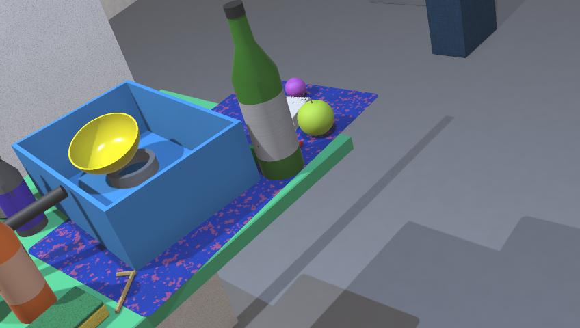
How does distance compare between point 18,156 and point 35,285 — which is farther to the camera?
point 18,156

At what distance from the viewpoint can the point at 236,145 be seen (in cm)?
100.7

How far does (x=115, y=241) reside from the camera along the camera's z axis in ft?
3.053

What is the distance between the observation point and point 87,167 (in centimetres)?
116.0

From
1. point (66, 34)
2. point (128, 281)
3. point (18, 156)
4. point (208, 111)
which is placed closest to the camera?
point (128, 281)

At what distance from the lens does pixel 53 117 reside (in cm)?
144.8

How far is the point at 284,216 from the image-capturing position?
8.183ft

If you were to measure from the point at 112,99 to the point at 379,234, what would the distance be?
128.9 centimetres

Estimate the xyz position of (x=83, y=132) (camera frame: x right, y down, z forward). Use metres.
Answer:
(-0.396, -0.061, 1.189)

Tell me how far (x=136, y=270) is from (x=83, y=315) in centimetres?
11.4

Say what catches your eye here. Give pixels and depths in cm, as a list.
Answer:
- bowl [104, 143]: 120.6 cm
- hex key [126, 288]: 90.8 cm
- ball [295, 87]: 124.8 cm

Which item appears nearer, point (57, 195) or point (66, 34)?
point (57, 195)

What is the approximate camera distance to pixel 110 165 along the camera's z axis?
3.623 feet

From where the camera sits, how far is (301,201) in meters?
2.543

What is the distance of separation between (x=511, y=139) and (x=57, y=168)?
1910 millimetres

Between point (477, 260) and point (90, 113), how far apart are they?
54.01 inches

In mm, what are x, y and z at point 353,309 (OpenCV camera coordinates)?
(207, 471, 2006)

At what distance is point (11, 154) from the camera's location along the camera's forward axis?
1396 mm
